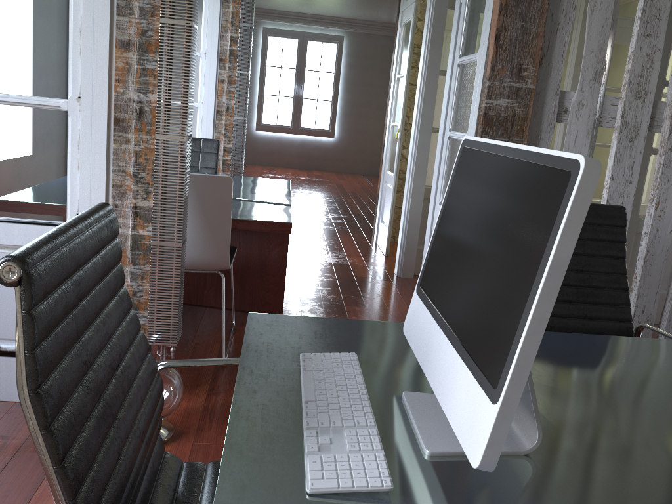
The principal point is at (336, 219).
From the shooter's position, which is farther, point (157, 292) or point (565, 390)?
point (157, 292)

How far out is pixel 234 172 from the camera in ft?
17.3

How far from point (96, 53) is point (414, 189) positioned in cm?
283

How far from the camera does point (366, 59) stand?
11.6 metres

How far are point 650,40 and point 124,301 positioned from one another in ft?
6.68

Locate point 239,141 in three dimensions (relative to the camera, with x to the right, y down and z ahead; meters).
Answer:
(-0.87, -0.70, 5.23)

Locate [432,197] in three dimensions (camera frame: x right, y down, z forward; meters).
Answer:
(0.62, -0.14, 3.72)

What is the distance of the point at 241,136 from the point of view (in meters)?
5.22

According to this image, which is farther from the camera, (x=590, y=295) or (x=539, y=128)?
(x=539, y=128)

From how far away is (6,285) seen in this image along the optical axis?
73 centimetres

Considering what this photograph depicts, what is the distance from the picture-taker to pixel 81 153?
211 centimetres

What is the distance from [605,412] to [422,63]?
3556 mm

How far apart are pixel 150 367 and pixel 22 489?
1002 mm

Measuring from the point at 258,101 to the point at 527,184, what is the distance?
36.1ft

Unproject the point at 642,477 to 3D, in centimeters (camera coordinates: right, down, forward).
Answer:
(47, 40, 89)

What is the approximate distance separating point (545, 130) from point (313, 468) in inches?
67.6

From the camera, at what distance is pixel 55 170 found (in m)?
2.14

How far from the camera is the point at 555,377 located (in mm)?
1229

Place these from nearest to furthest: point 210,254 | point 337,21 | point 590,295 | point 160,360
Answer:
point 590,295 → point 160,360 → point 210,254 → point 337,21

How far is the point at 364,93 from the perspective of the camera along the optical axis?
38.3ft

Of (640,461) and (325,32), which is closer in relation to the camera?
(640,461)

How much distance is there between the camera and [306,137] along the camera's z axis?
11.8m

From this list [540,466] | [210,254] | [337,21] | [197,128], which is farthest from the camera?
[337,21]
